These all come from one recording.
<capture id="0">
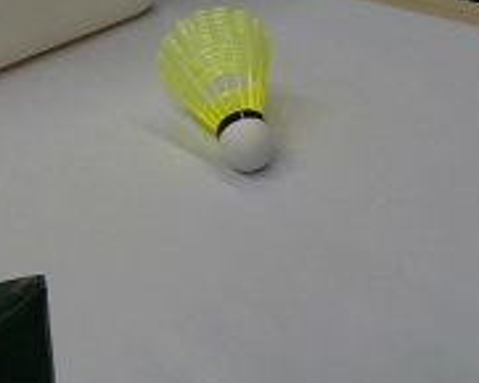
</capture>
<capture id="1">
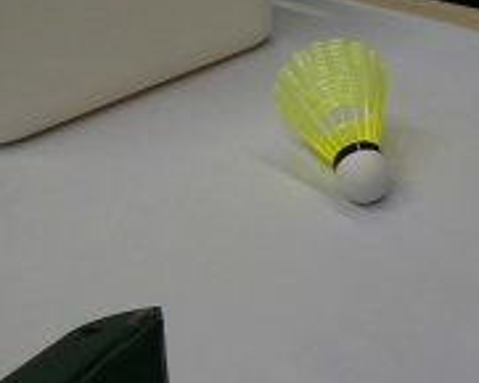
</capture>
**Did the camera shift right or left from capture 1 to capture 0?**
right

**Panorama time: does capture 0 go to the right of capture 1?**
yes

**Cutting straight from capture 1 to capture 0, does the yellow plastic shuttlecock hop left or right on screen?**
left

